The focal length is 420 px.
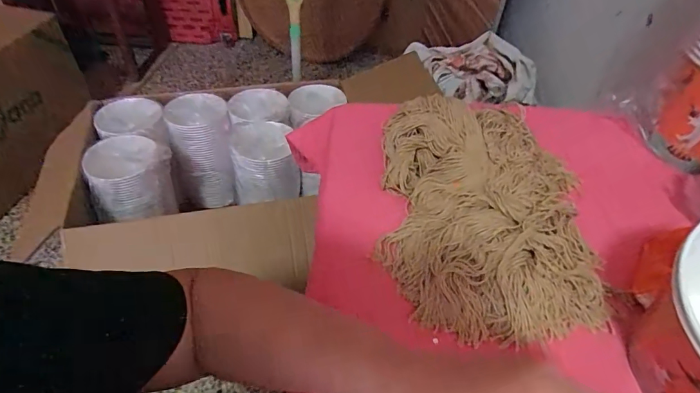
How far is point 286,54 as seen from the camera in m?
1.955

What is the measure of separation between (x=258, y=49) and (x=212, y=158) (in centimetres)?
112.1

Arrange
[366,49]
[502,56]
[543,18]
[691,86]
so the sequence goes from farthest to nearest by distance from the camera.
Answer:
[366,49]
[543,18]
[502,56]
[691,86]

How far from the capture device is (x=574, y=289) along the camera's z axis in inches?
15.72

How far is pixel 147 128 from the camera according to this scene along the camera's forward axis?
102.0 centimetres

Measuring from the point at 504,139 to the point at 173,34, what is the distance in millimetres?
2064

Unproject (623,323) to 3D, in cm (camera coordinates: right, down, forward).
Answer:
(26.4, 12.3, 40.6)

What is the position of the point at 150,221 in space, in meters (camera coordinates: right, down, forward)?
(-0.399, 0.049, 0.840)

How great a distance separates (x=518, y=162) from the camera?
454mm

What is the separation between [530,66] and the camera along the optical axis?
1.097 metres

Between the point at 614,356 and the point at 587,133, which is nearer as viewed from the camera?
the point at 614,356

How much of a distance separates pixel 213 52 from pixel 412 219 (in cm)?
172.0

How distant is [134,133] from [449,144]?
0.829m

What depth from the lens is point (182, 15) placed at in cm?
197.6

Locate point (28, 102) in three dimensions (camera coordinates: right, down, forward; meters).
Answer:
(-0.982, -0.288, 1.285)

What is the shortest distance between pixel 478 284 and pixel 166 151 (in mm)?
784

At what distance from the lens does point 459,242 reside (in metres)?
0.410

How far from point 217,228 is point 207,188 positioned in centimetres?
33.8

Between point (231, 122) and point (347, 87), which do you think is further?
point (347, 87)

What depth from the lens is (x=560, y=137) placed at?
63.0 centimetres

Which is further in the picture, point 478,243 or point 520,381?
point 478,243

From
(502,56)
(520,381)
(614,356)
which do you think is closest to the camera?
(520,381)

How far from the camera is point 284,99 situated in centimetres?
113.8
